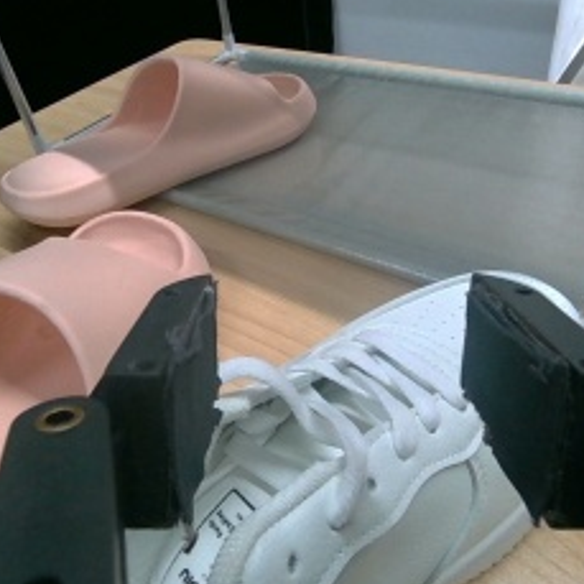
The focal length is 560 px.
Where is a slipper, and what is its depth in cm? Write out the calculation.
Pixel: (207, 113)
Endpoints: (0, 186), (288, 74)
Span in pixels = sqrt((288 - 0)**2 + (186 - 74)**2) = 309 px
True span ~ 23.9 cm
Distance from the camera = focal length * true span / span in pixels = 560 * 23.9 / 309 = 43.3 cm
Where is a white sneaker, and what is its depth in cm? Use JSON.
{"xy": [358, 498], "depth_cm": 12.9}
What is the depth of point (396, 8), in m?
1.769
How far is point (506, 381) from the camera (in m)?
0.087
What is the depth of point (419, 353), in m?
0.187
